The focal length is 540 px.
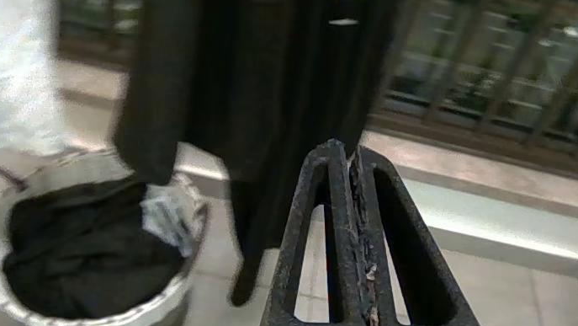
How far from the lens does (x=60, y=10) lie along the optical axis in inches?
48.93

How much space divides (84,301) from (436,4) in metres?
0.840

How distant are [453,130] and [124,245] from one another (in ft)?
2.525

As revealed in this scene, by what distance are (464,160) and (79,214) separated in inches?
33.05

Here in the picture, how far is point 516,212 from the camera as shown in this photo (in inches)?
52.06

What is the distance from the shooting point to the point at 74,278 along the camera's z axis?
0.872m

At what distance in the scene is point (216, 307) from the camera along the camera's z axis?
1200 millimetres

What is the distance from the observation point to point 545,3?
1.075 metres

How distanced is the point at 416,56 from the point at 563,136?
0.433 meters

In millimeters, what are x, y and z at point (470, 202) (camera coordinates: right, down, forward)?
(444, 96, 1320)

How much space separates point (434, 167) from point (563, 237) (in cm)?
42.3

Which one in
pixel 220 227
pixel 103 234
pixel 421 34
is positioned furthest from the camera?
pixel 220 227

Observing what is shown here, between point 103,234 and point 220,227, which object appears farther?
point 220,227

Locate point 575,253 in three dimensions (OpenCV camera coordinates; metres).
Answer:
(0.740, 0.234, 1.385)

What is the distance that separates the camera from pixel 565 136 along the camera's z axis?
1.293 m

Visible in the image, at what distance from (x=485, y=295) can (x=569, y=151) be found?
0.404 m

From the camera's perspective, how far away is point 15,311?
0.818 meters

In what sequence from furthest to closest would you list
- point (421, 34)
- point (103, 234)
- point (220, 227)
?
point (220, 227)
point (421, 34)
point (103, 234)

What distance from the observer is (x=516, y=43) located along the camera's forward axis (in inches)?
44.90

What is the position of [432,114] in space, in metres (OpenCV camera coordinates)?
(0.332, -0.110, 1.252)

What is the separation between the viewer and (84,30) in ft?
4.130
